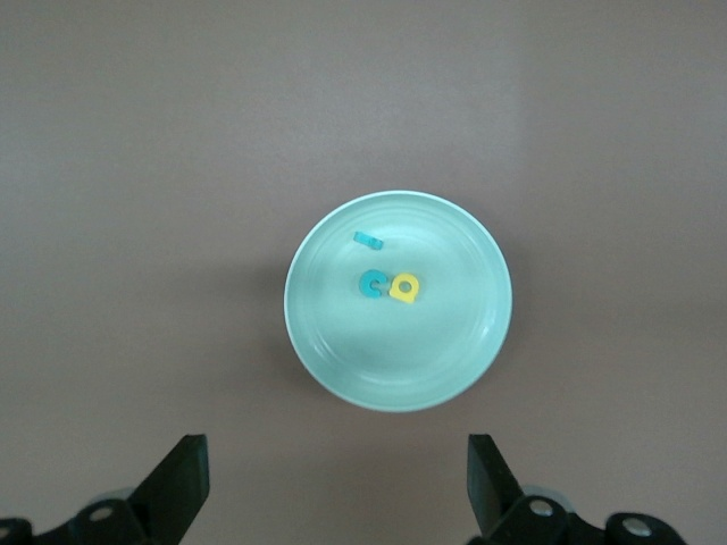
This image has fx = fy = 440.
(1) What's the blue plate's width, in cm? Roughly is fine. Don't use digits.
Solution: Twenty centimetres.
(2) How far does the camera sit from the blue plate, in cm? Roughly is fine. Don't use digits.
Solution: Forty-one centimetres.
